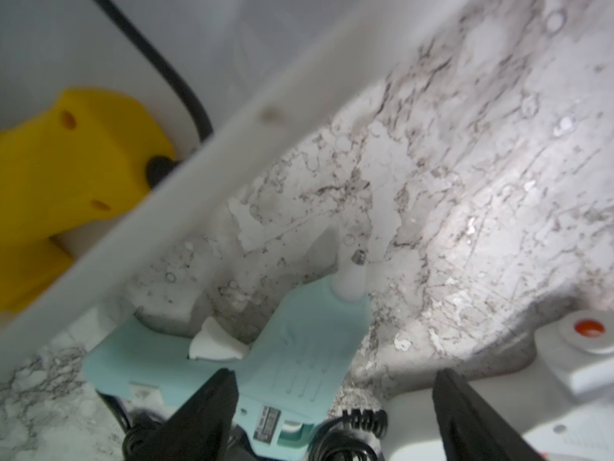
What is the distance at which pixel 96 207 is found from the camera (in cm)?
8.7

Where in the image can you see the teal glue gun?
[296, 346]

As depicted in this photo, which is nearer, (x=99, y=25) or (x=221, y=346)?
(x=99, y=25)

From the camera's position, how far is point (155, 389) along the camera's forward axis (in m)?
0.12

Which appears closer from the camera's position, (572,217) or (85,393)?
(572,217)

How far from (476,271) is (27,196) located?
152 millimetres

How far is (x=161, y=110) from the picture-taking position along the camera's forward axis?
93 mm

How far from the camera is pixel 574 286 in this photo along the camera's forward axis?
0.289ft

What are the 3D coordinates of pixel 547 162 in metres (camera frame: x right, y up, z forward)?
(0.077, 0.020, 0.076)

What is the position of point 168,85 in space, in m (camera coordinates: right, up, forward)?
(-0.045, 0.044, 0.089)

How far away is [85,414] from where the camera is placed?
0.592ft

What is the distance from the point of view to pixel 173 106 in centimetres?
9.2

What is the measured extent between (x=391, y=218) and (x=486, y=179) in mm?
33

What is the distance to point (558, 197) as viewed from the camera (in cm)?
7.9

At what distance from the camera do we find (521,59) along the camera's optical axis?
0.221 feet

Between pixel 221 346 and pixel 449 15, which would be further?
pixel 221 346

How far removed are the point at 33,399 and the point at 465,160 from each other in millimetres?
281

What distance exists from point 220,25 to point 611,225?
0.14 meters

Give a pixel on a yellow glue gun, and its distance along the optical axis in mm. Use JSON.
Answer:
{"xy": [45, 188], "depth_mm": 84}
